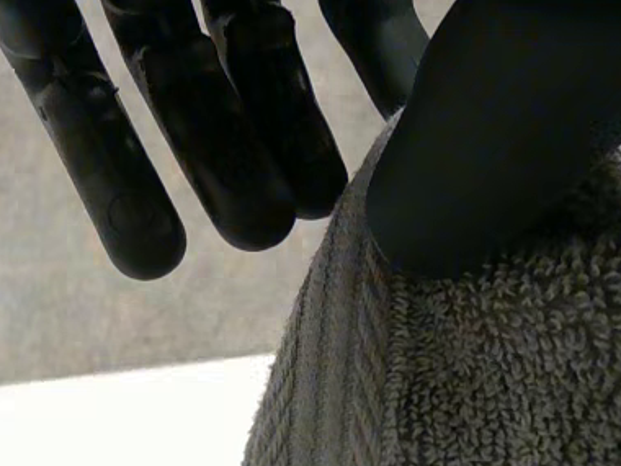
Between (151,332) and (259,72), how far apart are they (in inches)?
23.08

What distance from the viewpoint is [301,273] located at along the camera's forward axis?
71.1 cm

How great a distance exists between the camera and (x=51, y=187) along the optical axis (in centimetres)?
65.5

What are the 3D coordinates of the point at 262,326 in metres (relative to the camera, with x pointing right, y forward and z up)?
(-0.053, 0.712, -0.104)

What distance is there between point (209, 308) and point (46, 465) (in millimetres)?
245

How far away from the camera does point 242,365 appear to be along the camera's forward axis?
0.684 meters

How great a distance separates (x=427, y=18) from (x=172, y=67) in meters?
0.608

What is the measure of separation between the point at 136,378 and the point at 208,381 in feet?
0.259

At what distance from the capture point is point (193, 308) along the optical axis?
696mm

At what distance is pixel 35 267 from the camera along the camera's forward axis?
66.4cm

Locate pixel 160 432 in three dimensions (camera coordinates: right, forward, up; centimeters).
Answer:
(-12.6, 54.0, -16.9)

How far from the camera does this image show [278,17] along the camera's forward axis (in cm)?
15.0

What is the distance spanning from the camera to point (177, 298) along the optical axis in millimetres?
692

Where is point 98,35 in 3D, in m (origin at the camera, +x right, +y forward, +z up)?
(-0.208, 0.642, 0.194)

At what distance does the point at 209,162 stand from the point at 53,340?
611mm

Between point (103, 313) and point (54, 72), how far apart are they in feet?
1.930

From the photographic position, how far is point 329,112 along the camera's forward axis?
691mm

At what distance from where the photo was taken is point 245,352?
71.2 centimetres
